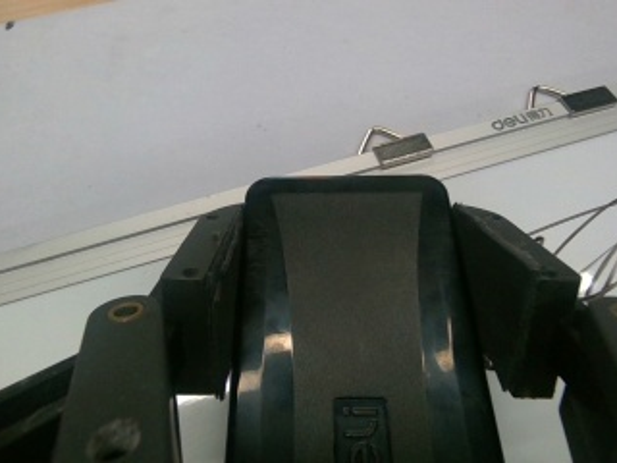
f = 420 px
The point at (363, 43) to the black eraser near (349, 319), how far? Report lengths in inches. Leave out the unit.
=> 6.0
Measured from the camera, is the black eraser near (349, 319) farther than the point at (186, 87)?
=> no
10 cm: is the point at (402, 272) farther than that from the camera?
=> no
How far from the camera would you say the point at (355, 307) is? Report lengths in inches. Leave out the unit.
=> 3.0
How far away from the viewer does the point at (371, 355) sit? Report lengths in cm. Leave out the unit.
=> 7.2
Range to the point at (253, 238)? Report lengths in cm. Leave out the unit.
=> 8.4
